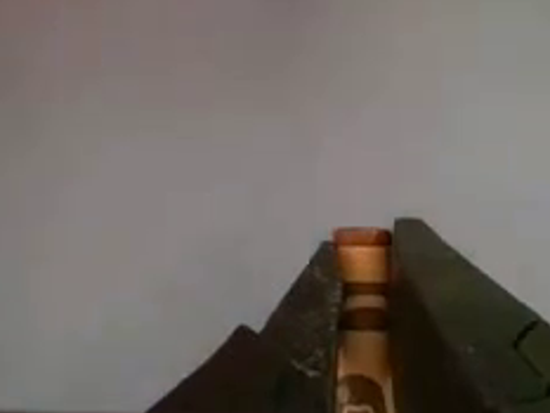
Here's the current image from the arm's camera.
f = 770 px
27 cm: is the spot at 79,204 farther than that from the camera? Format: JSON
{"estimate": false}
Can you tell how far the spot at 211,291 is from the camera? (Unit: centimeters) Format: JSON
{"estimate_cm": 13.2}
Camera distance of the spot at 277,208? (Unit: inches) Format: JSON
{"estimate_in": 5.3}
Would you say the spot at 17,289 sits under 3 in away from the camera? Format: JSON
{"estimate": false}
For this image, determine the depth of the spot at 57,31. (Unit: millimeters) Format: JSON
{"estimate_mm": 147}
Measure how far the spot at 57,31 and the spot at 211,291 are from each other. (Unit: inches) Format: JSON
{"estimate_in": 2.4}
